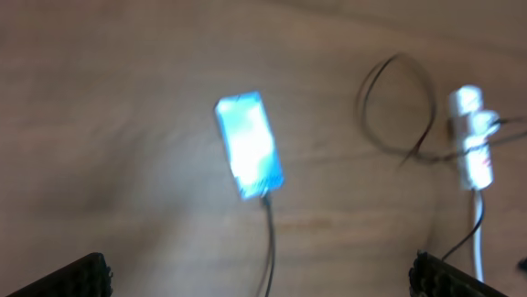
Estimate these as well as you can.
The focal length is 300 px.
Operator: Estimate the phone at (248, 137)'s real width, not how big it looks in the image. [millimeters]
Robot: around 80 mm
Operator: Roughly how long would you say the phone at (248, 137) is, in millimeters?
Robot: around 164 mm
